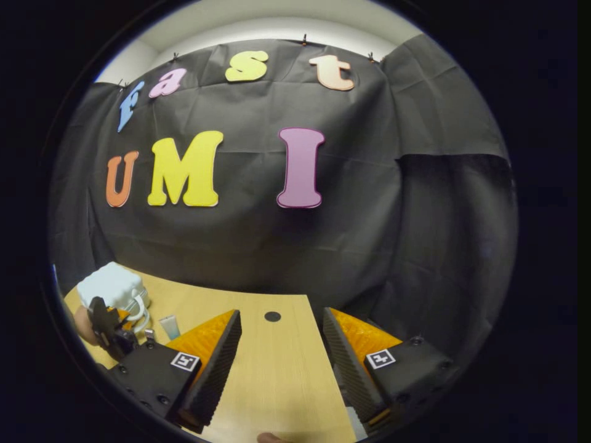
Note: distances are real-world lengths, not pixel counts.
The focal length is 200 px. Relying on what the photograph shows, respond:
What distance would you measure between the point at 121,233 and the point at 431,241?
1356mm

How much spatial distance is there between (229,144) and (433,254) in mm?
898

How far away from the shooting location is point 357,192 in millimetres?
717

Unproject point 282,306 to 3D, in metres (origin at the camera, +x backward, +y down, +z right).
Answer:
(-0.633, 0.344, -0.044)

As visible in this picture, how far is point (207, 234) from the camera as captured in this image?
65.7cm

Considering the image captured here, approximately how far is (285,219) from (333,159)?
30.7 centimetres

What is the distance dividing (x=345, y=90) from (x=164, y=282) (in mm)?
1236

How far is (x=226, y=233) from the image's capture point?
662mm

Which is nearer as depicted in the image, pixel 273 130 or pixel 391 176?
pixel 273 130

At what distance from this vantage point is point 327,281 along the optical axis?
2.459 ft

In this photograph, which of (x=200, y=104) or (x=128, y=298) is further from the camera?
(x=200, y=104)

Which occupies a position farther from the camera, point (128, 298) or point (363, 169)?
point (363, 169)

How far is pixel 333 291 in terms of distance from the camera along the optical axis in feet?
2.499

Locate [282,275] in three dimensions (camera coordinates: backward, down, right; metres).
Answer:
(-0.724, 0.240, -0.047)

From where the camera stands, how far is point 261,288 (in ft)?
2.383

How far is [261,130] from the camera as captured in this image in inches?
24.66

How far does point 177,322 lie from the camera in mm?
442
